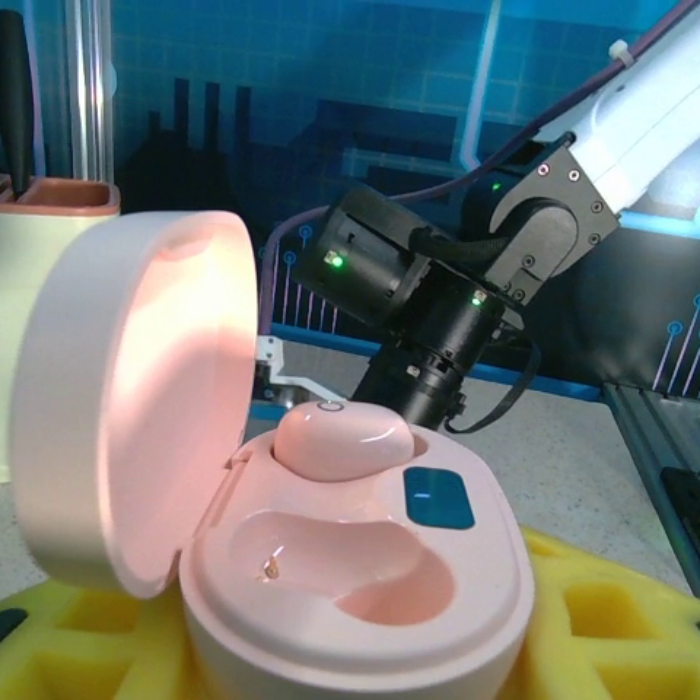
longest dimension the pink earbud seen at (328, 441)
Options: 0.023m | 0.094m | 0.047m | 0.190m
0.023m

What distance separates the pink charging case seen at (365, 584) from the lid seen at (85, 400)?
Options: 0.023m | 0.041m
0.041m

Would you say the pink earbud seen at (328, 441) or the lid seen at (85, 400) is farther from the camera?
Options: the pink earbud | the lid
the pink earbud

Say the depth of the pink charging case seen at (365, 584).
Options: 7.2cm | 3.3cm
7.2cm

